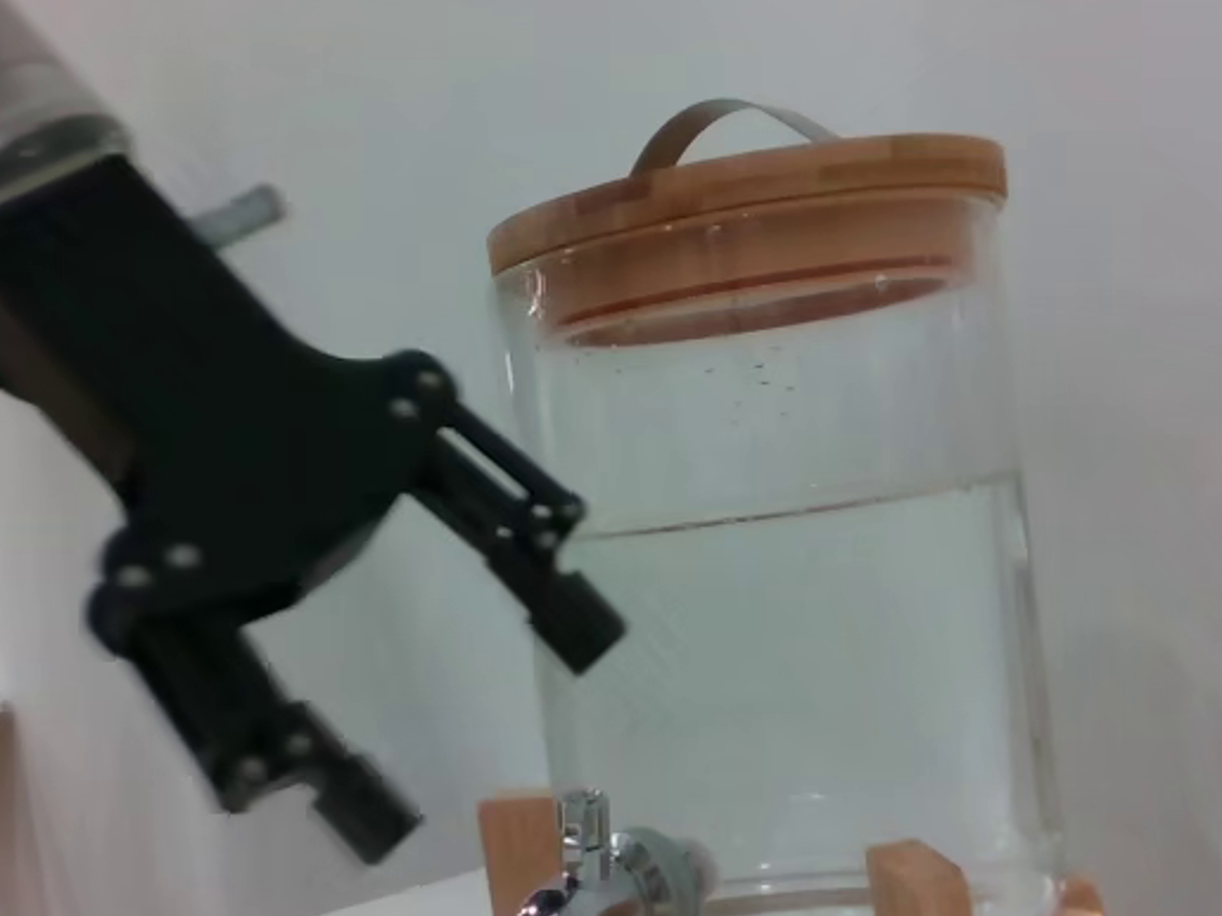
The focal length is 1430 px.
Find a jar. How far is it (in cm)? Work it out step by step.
Position in the image: (796, 594)
Edges: (574, 560), (1026, 524)
Apparent size = √((1026 − 574)² + (560 − 524)²) = 453 px
True size ≈ 12.8 cm
Depth = focal length × true size ÷ apparent size = 1430 × 12.8 ÷ 453 = 40.4 cm
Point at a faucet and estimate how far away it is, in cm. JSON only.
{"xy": [570, 910], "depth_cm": 38.6}
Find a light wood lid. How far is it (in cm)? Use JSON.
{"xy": [753, 217], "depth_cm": 37.2}
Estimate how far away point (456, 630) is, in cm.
94.3
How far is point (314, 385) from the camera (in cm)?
30.5
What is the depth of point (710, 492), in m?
0.389
